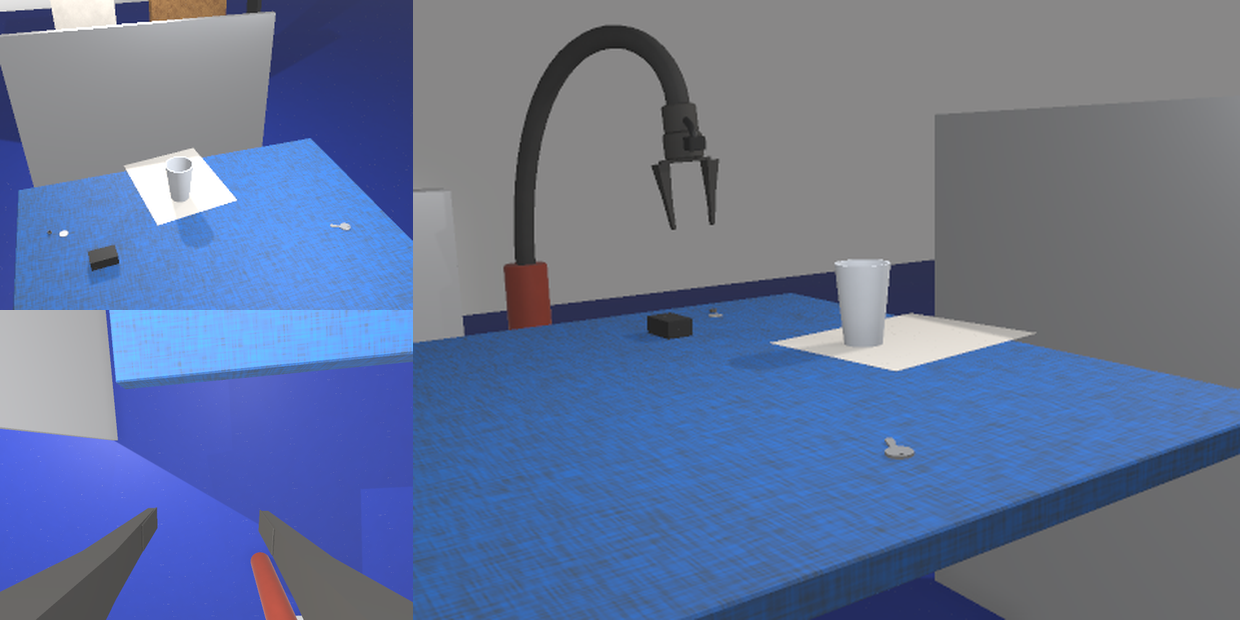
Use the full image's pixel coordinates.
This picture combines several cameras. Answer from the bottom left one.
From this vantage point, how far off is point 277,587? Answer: The camera is 68.5 cm from point 277,587.
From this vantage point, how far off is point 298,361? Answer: The camera is 23.6 cm from point 298,361.
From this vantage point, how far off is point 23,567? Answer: The camera is 101.8 cm from point 23,567.
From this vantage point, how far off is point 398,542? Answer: The camera is 87.9 cm from point 398,542.
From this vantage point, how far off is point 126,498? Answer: The camera is 95.5 cm from point 126,498.
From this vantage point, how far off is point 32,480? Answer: The camera is 98.4 cm from point 32,480.
